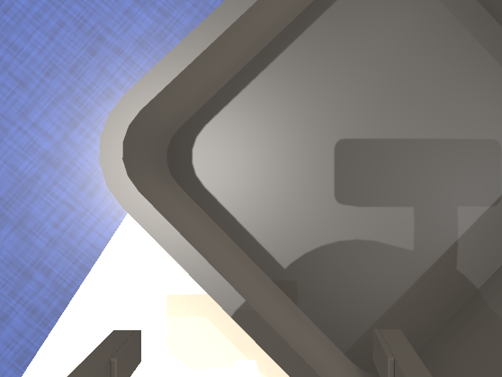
gripper move toward the bin near 372,159 = 5.2 centimetres to the right, then 6.6 centimetres up, then 5.2 centimetres forward
pre-approach fingertip alignment for the spot at 204,345 = 2.9 centimetres to the left, then 2.4 centimetres down
gripper advance to level with the spot at 156,8 = 5.4 centimetres
the spot at 156,8 side relative to gripper (left/right) = Left
